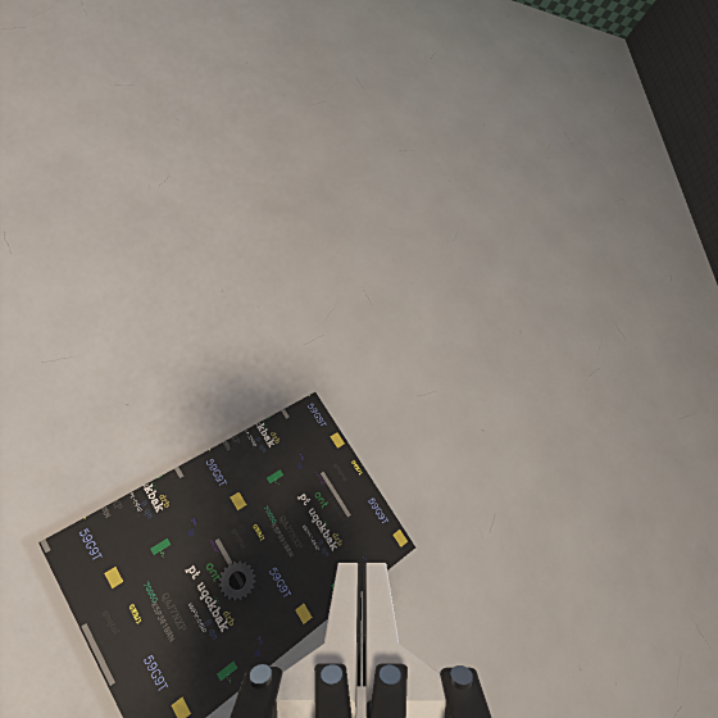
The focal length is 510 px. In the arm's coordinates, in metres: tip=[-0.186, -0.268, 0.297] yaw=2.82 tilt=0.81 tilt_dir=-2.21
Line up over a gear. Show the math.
Gear: pixel (246, 581)
Going straight down, the gripper lands at: (254, 593)
Offset right in the picture ≈ -0.008 m
Offset up in the picture ≈ 0.008 m
Picture right, in the arm's axes = (cos(yaw), sin(yaw)) = (cos(2.82), sin(2.82)) = (-0.949, 0.316)
Picture up, in the arm's axes = (-sin(yaw), cos(yaw)) = (-0.316, -0.949)
Move = offset right × picture right + offset up × picture up = -0.008 × (-0.949, 0.316) + 0.008 × (-0.316, -0.949) = (0.005, -0.010) m
Target = tip + move = (-0.186, -0.268) + (0.005, -0.010) = (-0.181, -0.278) m
Distance to move = √(0.005² + (-0.010)²) = 0.011 m
Lined up before moving (within 0.02 m)? 0.011 < 0.02, so yes
